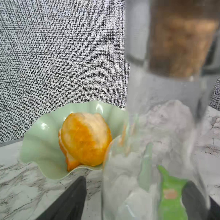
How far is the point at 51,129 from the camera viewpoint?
0.32 m

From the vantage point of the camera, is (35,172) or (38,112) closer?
(35,172)

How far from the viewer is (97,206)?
0.21m

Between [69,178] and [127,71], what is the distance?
35.0 cm

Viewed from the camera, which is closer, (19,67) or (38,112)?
(19,67)

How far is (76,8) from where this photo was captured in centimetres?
31.4

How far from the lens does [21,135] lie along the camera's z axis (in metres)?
0.39

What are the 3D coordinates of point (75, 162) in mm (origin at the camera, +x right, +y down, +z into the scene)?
(-59, 86, 230)

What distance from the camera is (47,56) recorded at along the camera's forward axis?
33.8cm

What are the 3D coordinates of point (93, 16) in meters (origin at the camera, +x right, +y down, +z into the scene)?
(-0.038, -0.225, 0.333)

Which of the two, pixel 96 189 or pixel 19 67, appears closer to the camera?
pixel 96 189

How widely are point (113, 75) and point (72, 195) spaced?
39.3cm

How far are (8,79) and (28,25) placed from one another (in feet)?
0.41

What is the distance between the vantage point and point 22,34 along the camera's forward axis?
30.5cm

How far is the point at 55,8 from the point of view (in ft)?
0.99

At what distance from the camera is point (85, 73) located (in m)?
0.39

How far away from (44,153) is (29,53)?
217mm
